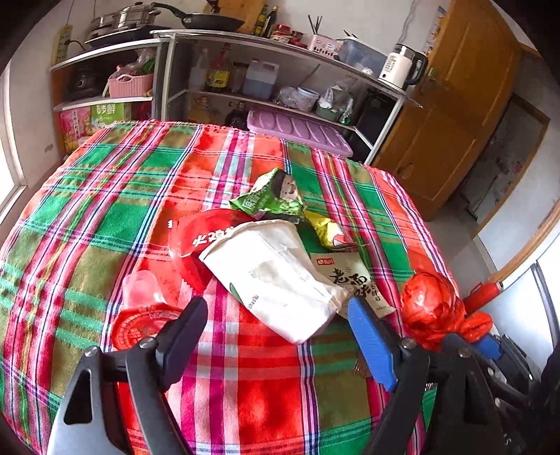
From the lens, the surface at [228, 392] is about 102 mm away.
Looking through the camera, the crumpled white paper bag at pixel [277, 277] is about 122 mm away.
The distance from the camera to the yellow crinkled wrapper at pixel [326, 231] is 186 mm.
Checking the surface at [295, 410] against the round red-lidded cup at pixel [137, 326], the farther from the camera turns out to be the surface at [295, 410].
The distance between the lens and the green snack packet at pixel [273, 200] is 186 mm.
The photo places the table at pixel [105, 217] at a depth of 151 mm.
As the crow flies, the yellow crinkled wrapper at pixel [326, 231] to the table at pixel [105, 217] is 203 mm.
